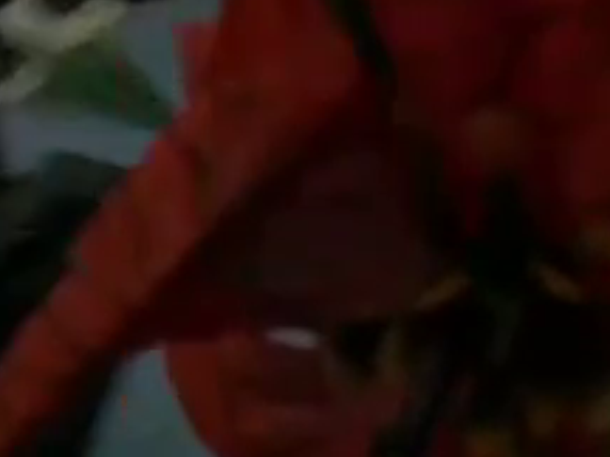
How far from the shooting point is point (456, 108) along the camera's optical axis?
73mm

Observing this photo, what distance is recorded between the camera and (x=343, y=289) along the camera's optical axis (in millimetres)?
79

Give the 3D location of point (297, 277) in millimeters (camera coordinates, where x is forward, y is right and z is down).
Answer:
(79, 0, 4)

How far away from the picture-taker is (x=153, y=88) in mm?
784

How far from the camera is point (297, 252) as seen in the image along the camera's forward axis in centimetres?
7.9

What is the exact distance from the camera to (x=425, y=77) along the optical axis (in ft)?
0.240

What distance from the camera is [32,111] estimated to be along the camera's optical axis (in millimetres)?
789

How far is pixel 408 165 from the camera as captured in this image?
0.075 m

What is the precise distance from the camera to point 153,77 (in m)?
0.805

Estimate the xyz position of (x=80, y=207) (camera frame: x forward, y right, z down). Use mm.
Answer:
(306, -66, -7)

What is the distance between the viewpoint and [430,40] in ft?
0.239
